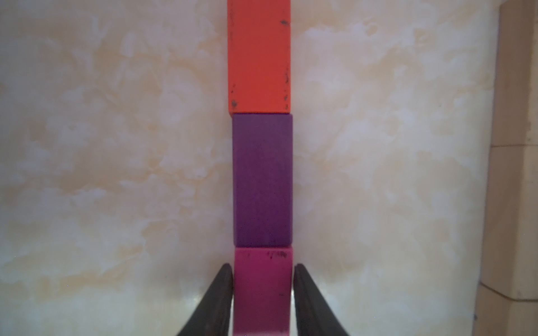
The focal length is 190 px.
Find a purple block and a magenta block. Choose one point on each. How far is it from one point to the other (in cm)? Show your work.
Purple block: pixel (262, 180), depth ≈ 8.9 cm
Magenta block: pixel (262, 293), depth ≈ 8.8 cm
Offset across the image ≈ 5.0 cm
Depth offset = 8.9 - 8.8 = 0.1 cm
Total distance = √(offset across the image² + depth offset²) = √(5.0² + 0.1²) = 5.0 cm
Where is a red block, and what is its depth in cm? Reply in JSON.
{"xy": [259, 55], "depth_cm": 8.7}
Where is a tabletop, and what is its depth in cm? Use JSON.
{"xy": [116, 145], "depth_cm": 10.0}
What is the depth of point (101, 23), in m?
0.098
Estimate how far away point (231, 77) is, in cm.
8.7
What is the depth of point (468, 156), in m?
0.110
